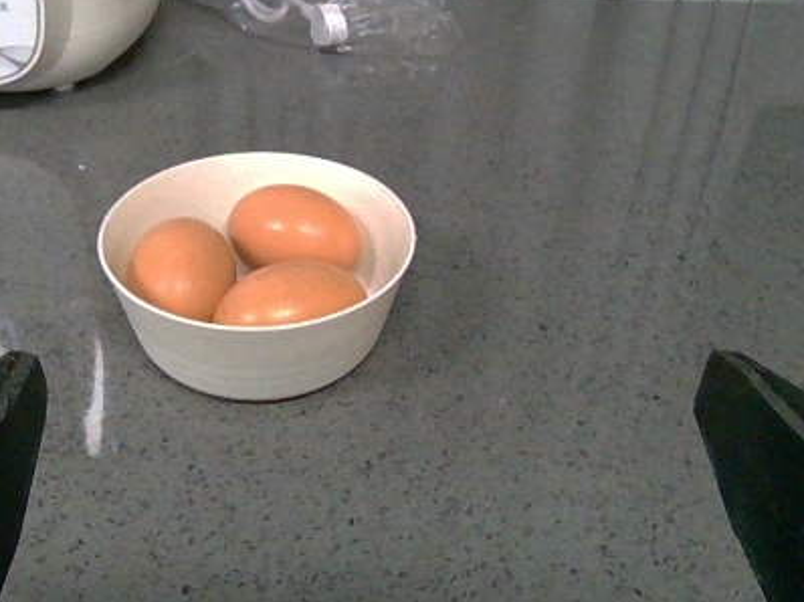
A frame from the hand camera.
Moving the top egg at (281, 223) away from the photo's centre by pushing: which side is the pusher on, right or left? Answer in JSON. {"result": "right"}
Trimming one side off the image so that the part of the white bowl at (219, 360) is cut out, which side goes, the left or right? Answer in JSON. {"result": "left"}
